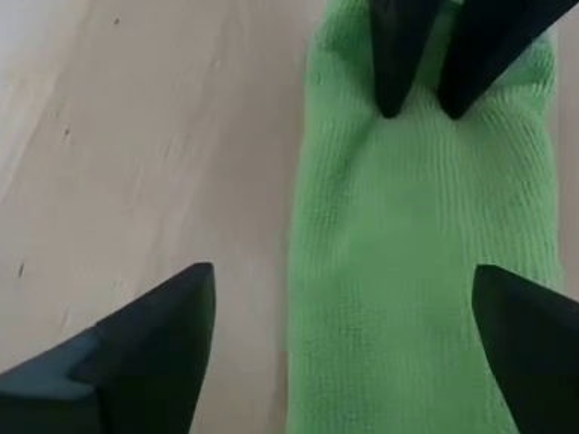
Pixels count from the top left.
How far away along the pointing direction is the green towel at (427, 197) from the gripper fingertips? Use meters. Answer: 0.066
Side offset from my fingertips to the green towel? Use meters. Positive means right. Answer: 0.038
